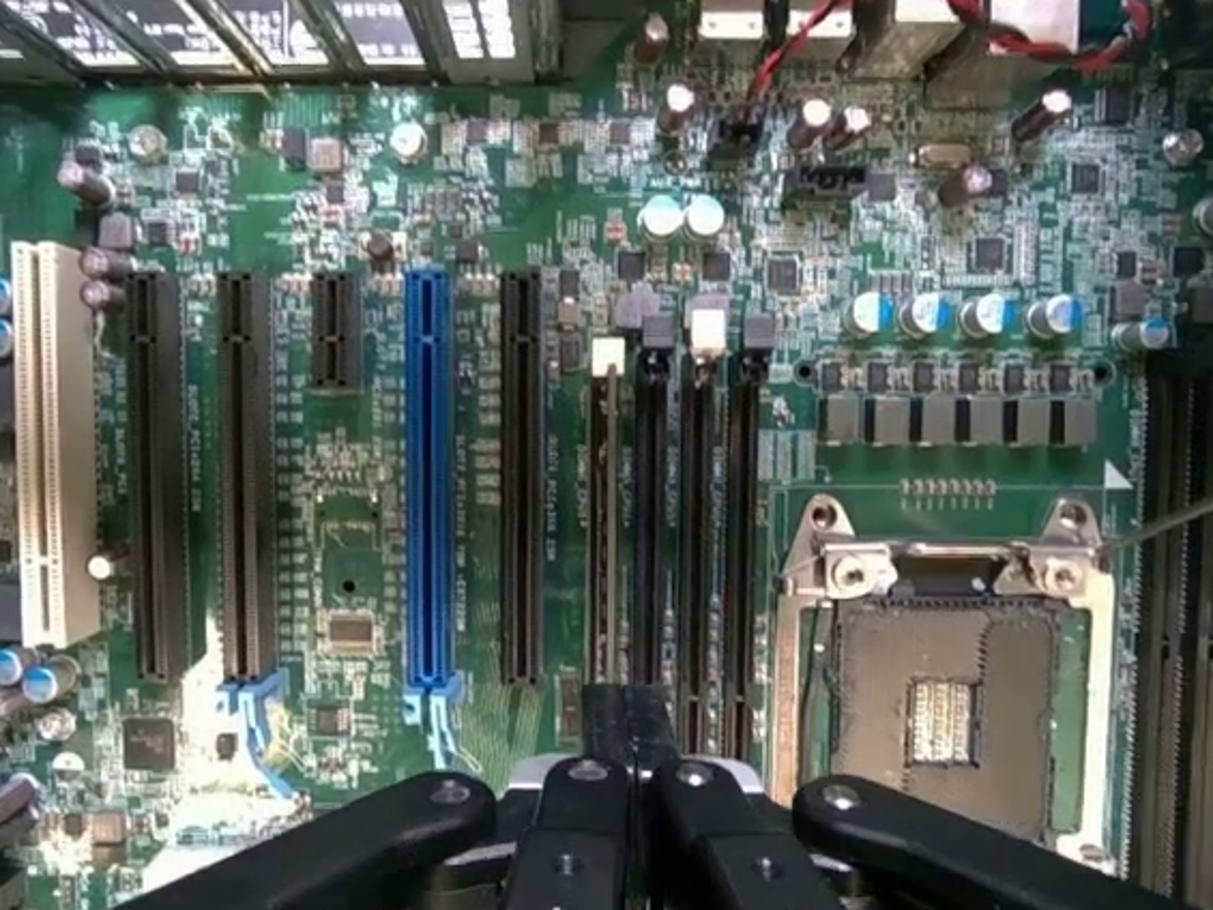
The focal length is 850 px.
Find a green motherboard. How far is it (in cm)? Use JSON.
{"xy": [572, 245], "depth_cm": 18.6}
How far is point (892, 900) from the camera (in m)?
0.097
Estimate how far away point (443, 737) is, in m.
0.183
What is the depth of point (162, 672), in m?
0.182
